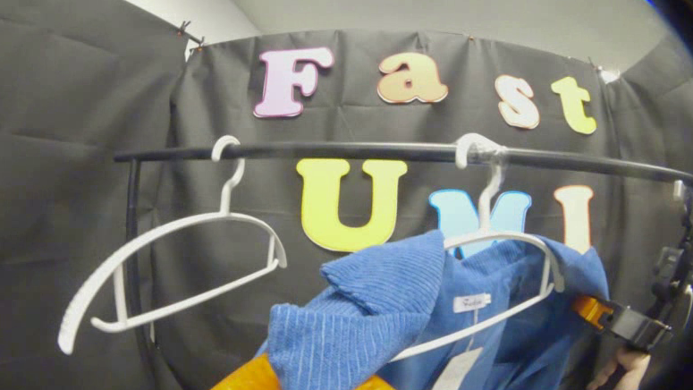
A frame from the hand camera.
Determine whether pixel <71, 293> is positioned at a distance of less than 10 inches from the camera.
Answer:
no
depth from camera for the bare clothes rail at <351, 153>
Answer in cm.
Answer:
27.5 centimeters
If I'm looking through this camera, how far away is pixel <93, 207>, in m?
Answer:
0.649 meters
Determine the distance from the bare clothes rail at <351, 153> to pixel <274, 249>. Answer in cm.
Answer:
24.7 centimeters
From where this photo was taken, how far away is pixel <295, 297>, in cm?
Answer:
80.4 centimeters
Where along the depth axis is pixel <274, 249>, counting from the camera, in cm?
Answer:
43.6 centimeters
